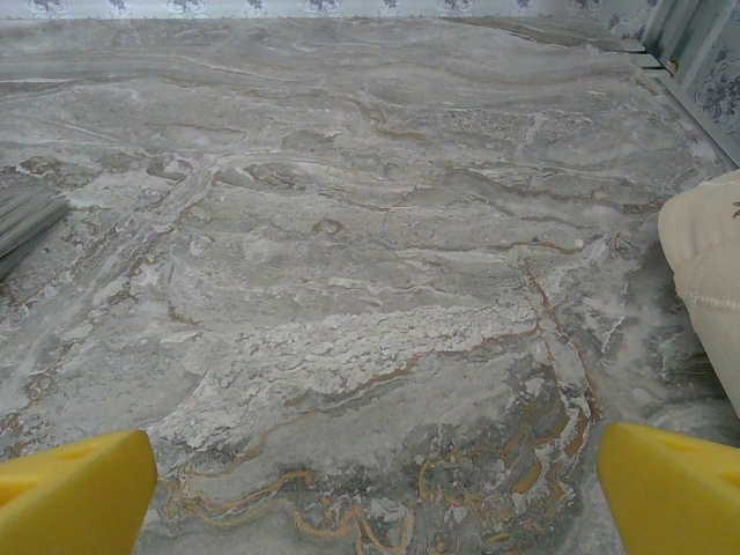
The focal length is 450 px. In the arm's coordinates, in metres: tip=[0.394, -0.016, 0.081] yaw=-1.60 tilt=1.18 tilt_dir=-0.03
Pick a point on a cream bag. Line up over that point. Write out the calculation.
Cream bag: at (707, 267)
Where the gripper would land: (375, 528)
Offset right in the picture ≈ 0.122 m
Offset up in the picture ≈ 0.076 m
Picture right, in the arm's axes = (cos(yaw), sin(yaw)) = (cos(-1.60), sin(-1.60)) = (-0.029, -1.000)
Picture up, in the arm's axes = (-sin(yaw), cos(yaw)) = (1.000, -0.029)
Move = offset right × picture right + offset up × picture up = 0.122 × (-0.029, -1.000) + 0.076 × (1.000, -0.029) = (0.072, -0.124) m
Target = tip + move = (0.394, -0.016) + (0.072, -0.124) = (0.466, -0.140) m
Length of the move = √(0.072² + (-0.124)²) = 0.143 m
Lined up before moving (within 0.02 m)? 0.143 ≥ 0.02, so no
